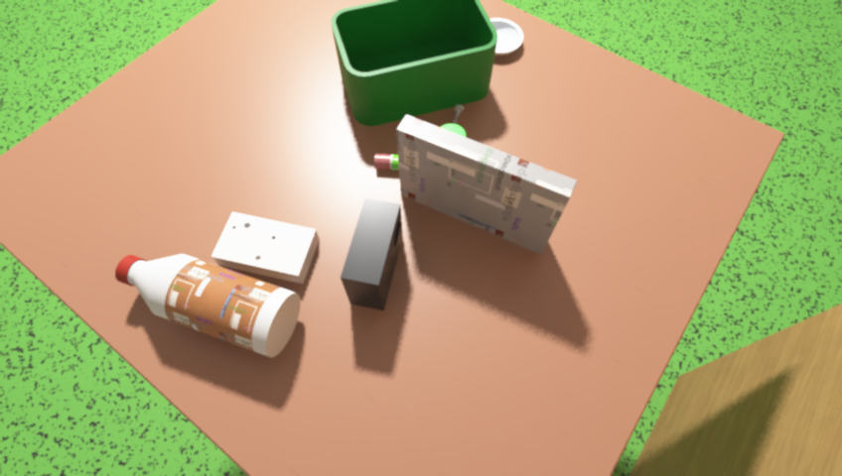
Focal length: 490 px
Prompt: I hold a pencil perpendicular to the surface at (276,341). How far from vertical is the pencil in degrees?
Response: About 90°.

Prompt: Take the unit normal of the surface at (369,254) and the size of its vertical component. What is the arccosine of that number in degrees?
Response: About 0°.

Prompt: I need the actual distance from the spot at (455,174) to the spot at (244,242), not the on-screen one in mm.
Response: About 242 millimetres.

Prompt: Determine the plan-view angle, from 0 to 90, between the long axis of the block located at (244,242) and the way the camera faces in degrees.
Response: About 77°.

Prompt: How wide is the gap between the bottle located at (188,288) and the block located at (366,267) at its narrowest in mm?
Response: About 48 millimetres.

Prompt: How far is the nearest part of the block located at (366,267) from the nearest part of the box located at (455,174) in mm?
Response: About 50 millimetres.

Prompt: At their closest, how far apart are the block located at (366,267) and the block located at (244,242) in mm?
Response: About 56 millimetres.

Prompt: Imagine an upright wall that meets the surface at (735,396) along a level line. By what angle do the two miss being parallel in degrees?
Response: About 0°.

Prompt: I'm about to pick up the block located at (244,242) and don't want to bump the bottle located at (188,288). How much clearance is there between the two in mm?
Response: About 13 millimetres.

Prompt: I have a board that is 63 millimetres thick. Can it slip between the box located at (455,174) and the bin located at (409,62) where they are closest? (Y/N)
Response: Y.

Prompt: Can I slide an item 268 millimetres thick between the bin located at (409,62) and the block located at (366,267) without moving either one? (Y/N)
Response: N.

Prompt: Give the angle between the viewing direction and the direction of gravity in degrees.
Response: About 27°.

